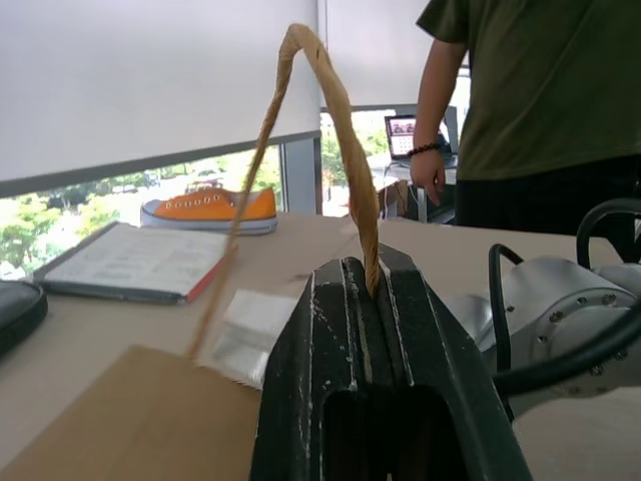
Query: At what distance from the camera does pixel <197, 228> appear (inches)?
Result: Depth: 27.3 in.
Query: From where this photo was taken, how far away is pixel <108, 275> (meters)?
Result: About 0.496 m.
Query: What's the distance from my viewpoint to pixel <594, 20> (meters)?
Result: It's about 0.713 m away.
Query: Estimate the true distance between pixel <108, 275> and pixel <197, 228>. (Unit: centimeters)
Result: roughly 21.4 cm
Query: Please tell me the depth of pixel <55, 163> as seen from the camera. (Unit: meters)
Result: Roughly 0.734 m from the viewpoint.
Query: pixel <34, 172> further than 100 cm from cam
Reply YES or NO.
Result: NO
